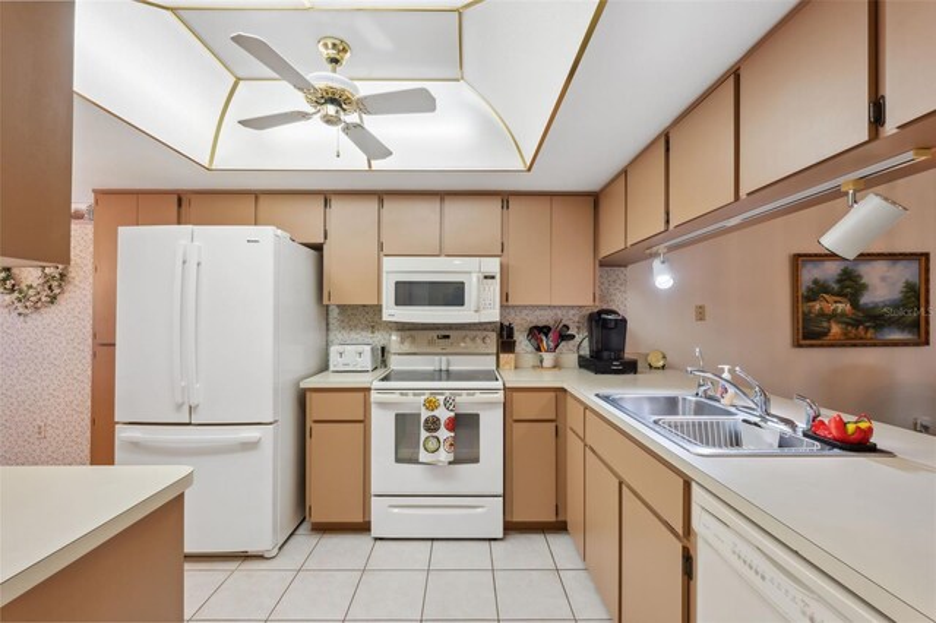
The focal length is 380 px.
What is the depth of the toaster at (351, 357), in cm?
257.4
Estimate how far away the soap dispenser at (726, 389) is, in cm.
158.2
